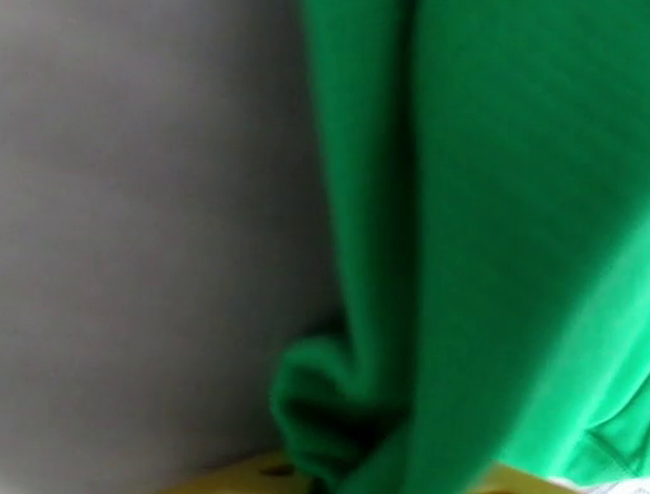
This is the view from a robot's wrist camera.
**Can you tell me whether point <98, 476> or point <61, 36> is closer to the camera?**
point <61, 36>

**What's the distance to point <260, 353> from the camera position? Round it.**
around 7cm

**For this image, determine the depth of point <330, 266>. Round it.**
around 7cm

